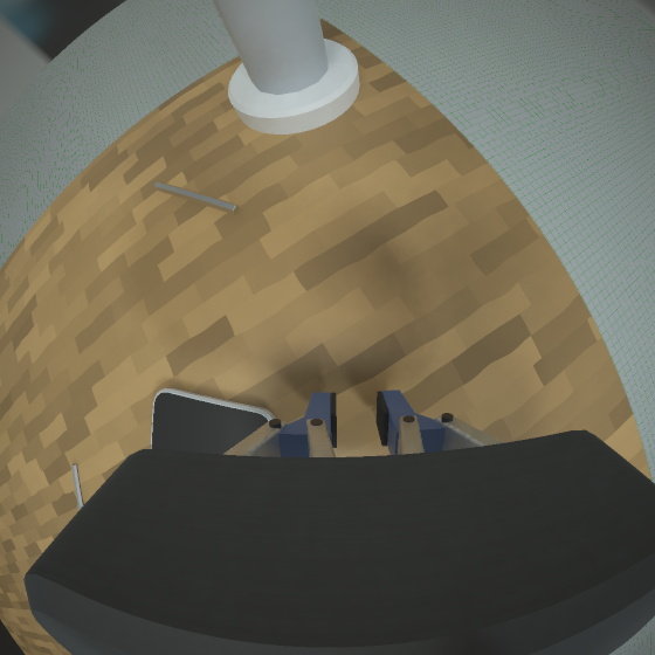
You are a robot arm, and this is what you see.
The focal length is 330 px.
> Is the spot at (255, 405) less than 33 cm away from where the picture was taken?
Yes.
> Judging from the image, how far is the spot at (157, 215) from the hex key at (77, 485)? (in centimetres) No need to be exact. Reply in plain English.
distance from the spot at (157, 215) to the hex key at (77, 485) is roughly 21 cm
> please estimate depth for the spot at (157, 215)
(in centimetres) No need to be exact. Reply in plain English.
From where the picture was taken, the spot at (157, 215) is about 19 cm away.
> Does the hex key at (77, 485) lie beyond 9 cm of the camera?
Yes.
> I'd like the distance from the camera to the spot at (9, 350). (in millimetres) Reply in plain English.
The spot at (9, 350) is at a depth of 209 mm.
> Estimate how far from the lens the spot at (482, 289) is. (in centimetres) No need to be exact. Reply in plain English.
The range from the camera to the spot at (482, 289) is 16 cm.
